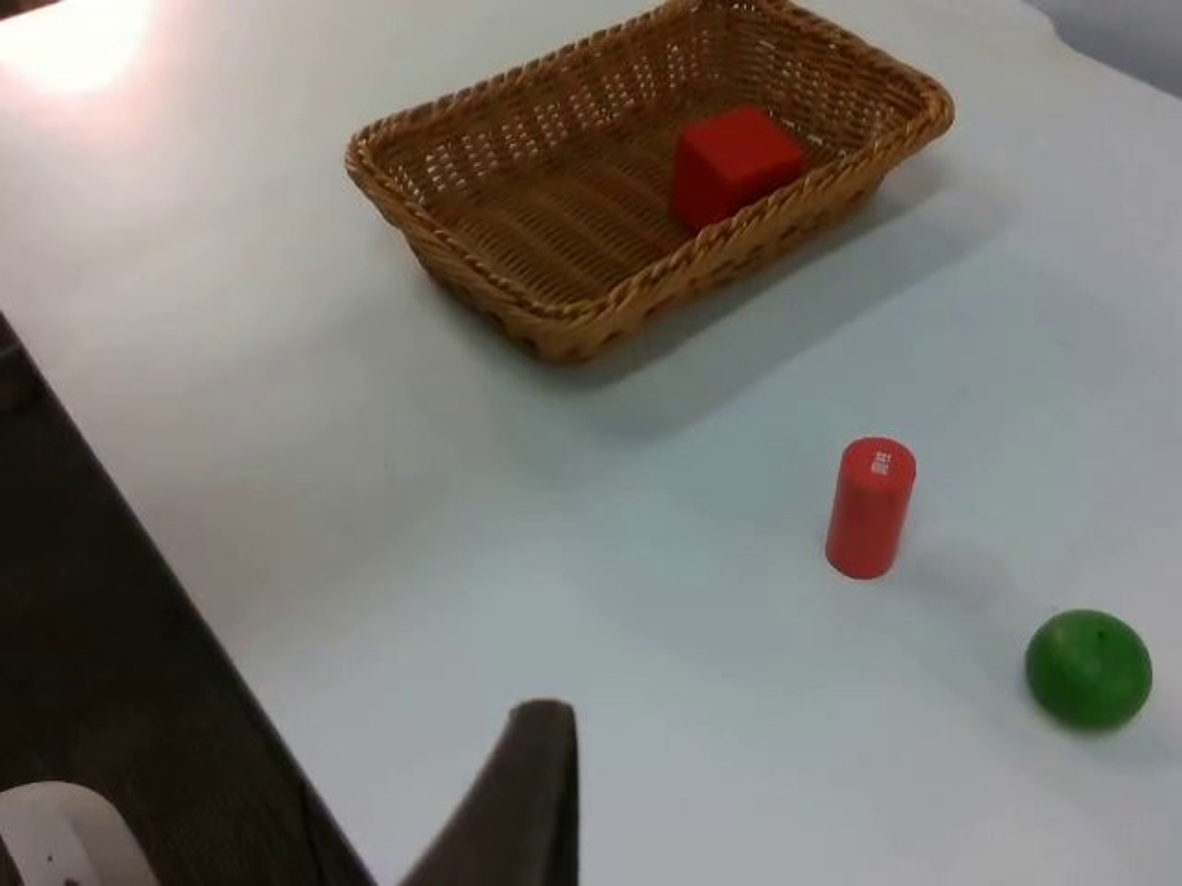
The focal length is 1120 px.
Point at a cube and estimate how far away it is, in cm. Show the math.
Position in the image: (735, 157)
Opposite edges: (671, 192), (782, 130)
Span in pixels = √((782 - 671)² + (192 - 130)²) = 127 px
Physical span ≈ 6.5 cm
Depth = focal length × physical span / span in pixels = 1120 × 6.5 / 127 = 57.3 cm
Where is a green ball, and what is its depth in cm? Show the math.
Position in the image: (1090, 672)
Opposite edges: (1048, 711), (1131, 628)
Span in pixels = √((1131 - 1048)² + (711 - 628)²) = 117 px
Physical span ≈ 4.3 cm
Depth = focal length × physical span / span in pixels = 1120 × 4.3 / 117 = 41.2 cm
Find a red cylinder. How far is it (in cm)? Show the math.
Position in the image: (876, 478)
Opposite edges: (835, 501), (906, 515)
Span in pixels = √((906 - 835)² + (515 - 501)²) = 72 px
Physical span ≈ 2.8 cm
Depth = focal length × physical span / span in pixels = 1120 × 2.8 / 72 = 43.6 cm
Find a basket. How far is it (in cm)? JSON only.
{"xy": [523, 183], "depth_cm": 65.2}
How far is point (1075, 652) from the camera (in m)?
0.408
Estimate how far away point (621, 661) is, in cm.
45.1
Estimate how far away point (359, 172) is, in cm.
56.7
